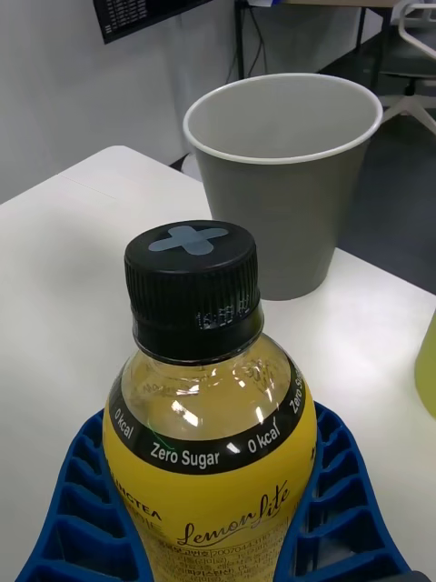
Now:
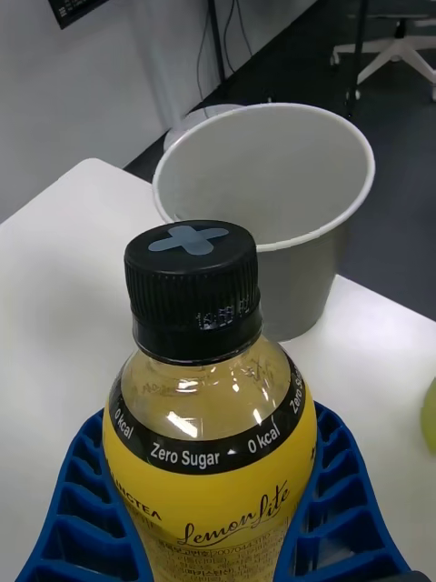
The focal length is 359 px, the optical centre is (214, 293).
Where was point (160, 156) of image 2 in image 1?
hidden
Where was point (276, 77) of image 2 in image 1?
hidden
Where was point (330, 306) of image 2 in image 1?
[331, 274]
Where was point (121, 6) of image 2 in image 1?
[159, 35]
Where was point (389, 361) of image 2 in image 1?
[385, 323]
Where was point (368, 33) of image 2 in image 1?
[380, 88]
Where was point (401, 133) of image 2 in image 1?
[407, 176]
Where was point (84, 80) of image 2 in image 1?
[115, 94]
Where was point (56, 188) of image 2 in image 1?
[81, 163]
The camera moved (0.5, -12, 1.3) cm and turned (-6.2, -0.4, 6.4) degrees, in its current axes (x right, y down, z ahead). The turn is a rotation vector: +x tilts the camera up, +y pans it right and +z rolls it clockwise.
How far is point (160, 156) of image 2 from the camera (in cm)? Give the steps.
In image 1: hidden, so can't triangulate
Estimated depth ≈ 197.5 cm
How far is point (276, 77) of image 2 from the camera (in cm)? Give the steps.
In image 1: hidden, so can't triangulate
Estimated depth ≈ 220.8 cm
